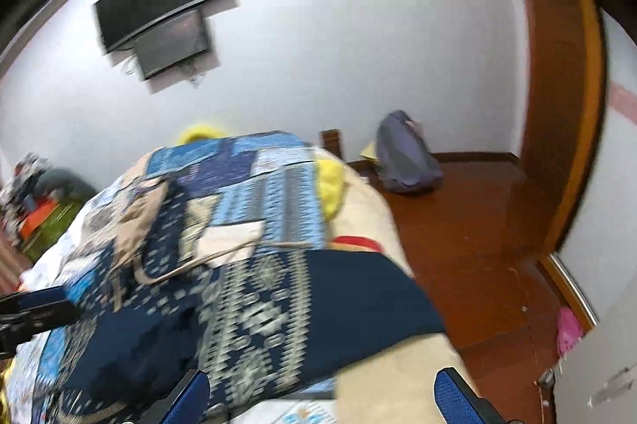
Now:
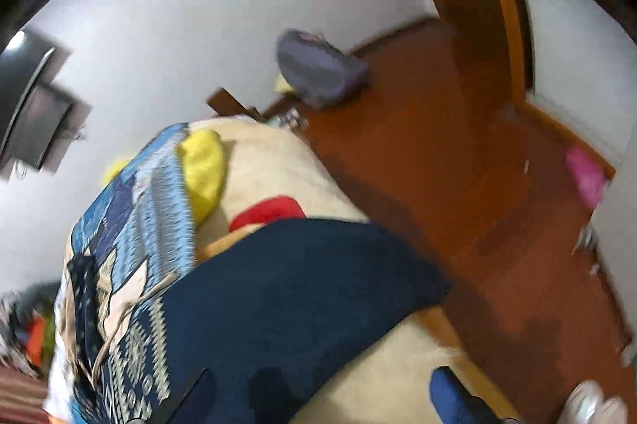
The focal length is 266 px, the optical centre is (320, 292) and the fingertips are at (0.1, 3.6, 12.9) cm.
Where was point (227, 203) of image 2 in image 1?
[337, 223]
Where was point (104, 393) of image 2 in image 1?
[207, 285]
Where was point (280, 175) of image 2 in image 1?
[376, 226]
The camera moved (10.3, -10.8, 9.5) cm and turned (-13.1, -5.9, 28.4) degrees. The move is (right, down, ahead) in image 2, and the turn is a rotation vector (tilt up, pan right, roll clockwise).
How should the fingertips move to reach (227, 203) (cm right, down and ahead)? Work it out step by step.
Same point in image 1: (337, 223)
Lens distortion: too large to triangulate
Estimated depth ≈ 29.9 cm
Right of the camera ≈ -11.4 cm
Down from the camera ≈ -10.9 cm
From the fingertips = (right, down, depth) - fingertips = (-11.4, -10.9, 29.9) - (0.1, 3.6, 12.9) = (-11.5, -14.5, 17.0) cm
Between the fingers? no
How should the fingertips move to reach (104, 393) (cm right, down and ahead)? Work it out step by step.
Same point in image 1: (207, 285)
Lens distortion: too large to triangulate
Estimated depth ≈ 17.2 cm
Right of the camera ≈ -20.0 cm
Down from the camera ≈ 9.4 cm
From the fingertips = (right, down, depth) - fingertips = (-20.0, 9.4, 17.2) - (0.1, 3.6, 12.9) = (-20.1, 5.8, 4.3) cm
Between the fingers? no
